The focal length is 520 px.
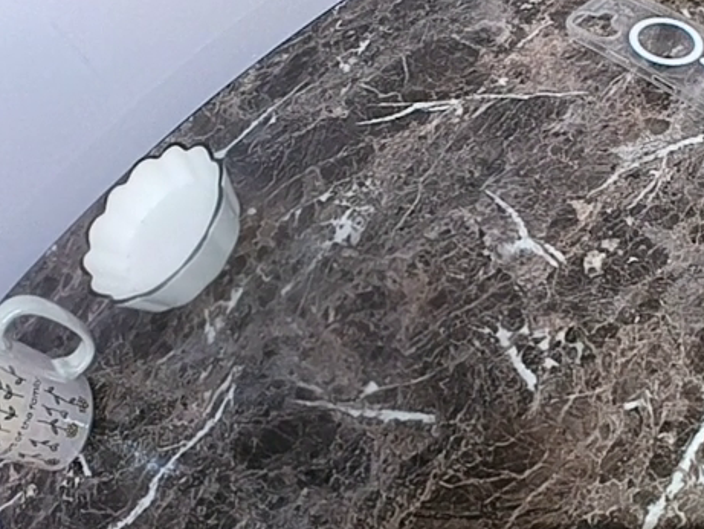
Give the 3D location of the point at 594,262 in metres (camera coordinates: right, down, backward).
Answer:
(0.135, -0.002, -0.270)

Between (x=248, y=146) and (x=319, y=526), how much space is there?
30.5cm

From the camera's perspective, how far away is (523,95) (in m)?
0.34

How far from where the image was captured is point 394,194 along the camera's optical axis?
346mm

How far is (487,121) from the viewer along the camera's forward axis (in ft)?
1.13

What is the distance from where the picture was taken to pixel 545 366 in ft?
0.84

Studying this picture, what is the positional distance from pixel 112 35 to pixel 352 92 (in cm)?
23.9

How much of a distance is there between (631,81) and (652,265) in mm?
144

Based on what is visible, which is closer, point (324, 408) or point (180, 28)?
point (324, 408)

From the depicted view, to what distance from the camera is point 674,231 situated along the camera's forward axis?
25.8cm

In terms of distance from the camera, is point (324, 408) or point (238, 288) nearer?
point (324, 408)

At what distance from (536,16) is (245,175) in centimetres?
27.3

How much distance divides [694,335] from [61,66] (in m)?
0.54

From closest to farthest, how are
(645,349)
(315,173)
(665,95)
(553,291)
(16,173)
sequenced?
1. (645,349)
2. (553,291)
3. (665,95)
4. (315,173)
5. (16,173)

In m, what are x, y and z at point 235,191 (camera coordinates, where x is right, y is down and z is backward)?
(-0.092, -0.058, -0.408)

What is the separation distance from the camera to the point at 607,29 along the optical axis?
34.5 cm

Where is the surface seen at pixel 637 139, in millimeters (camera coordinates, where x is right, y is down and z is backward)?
(181, -81, -294)

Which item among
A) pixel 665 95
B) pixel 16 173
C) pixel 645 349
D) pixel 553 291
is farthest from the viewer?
pixel 16 173

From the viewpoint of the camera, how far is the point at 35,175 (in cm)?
47.1

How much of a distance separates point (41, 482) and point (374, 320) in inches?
12.05

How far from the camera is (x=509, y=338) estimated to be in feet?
0.89

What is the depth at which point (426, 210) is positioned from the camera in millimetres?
330

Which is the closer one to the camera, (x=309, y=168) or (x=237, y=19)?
(x=309, y=168)
